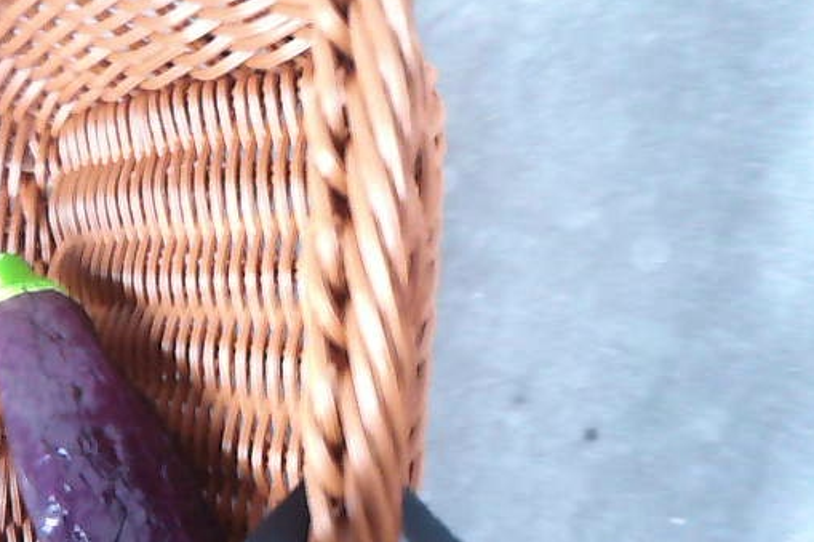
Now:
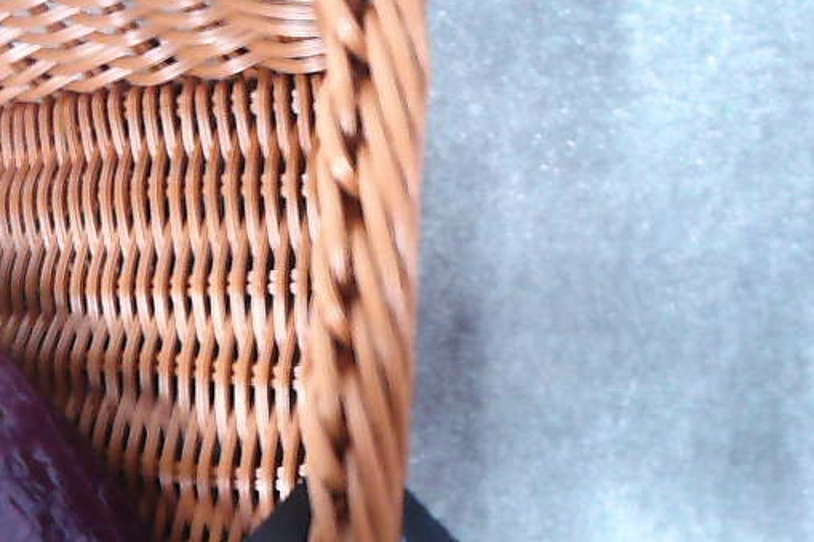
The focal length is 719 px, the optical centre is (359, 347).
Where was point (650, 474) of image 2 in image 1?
out of view
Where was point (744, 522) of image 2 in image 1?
out of view
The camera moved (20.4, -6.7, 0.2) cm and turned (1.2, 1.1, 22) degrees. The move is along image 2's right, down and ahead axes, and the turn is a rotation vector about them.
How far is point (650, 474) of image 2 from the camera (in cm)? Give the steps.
In image 1: out of view, so can't triangulate
Estimated depth ≈ 14.8 cm
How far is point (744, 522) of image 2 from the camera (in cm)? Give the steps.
In image 1: out of view, so can't triangulate
Estimated depth ≈ 14.1 cm
